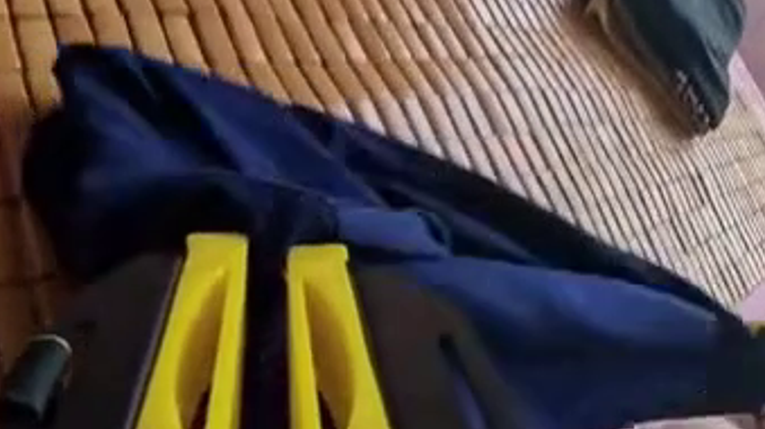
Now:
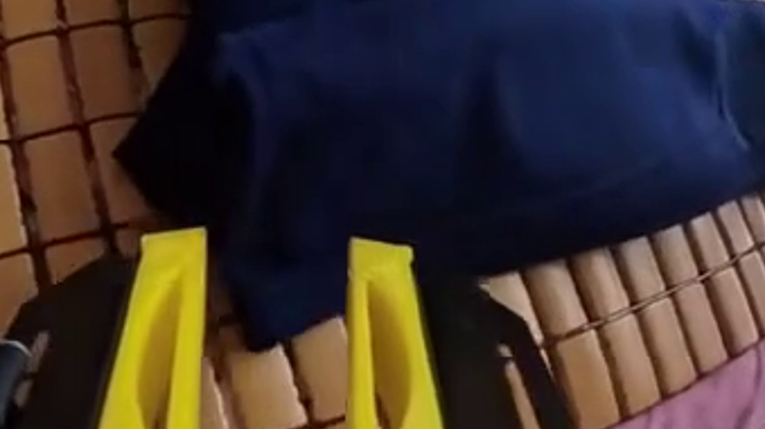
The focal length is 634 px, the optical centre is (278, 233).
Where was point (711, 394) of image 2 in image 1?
out of view
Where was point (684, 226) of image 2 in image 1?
hidden
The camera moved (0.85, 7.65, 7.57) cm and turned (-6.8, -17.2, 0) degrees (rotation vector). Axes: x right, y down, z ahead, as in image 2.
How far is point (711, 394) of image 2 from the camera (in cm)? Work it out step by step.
Match in image 1: out of view, so can't triangulate
Depth ≈ 25.5 cm
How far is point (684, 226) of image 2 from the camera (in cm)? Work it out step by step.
Match in image 1: hidden, so can't triangulate
Depth ≈ 27.4 cm
